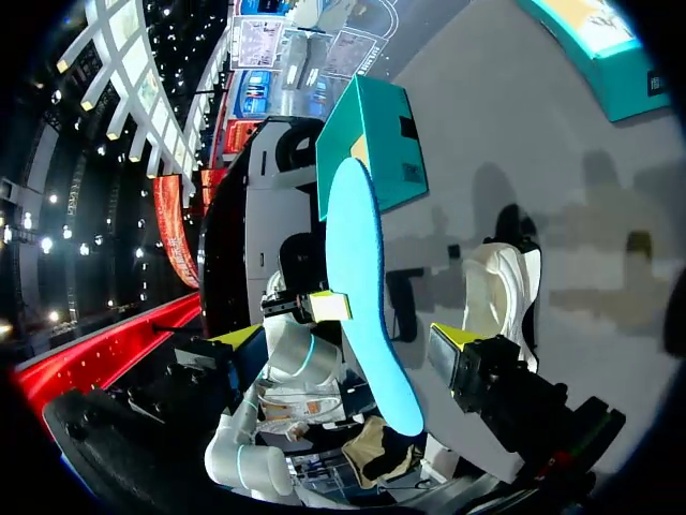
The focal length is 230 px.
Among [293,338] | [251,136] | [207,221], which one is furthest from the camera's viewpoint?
[251,136]

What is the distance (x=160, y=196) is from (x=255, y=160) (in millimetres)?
4597

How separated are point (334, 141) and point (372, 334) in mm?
729

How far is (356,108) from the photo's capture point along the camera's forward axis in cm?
55.6

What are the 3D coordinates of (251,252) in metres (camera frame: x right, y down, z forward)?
(-1.088, 0.060, 2.402)

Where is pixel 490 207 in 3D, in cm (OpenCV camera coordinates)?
(23.2, -6.5, 31.6)

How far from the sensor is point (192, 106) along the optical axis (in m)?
4.927

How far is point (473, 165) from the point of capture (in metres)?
0.338

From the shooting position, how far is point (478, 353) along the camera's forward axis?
0.069 meters

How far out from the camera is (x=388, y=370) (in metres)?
0.158

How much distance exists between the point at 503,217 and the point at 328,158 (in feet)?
2.069

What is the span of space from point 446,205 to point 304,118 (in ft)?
10.238

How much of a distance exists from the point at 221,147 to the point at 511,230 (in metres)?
7.263

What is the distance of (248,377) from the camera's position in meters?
0.081

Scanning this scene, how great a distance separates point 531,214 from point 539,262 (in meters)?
0.070

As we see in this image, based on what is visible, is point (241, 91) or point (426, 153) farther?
point (241, 91)

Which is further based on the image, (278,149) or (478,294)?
(278,149)

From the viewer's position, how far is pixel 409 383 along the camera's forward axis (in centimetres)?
14.7

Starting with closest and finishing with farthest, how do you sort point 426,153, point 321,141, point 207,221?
point 426,153
point 321,141
point 207,221

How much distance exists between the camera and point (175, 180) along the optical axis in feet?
15.689

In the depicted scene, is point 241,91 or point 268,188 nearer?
point 268,188

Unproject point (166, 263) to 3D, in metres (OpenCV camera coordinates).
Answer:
(-5.079, 0.451, 4.879)

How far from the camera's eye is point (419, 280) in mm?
503
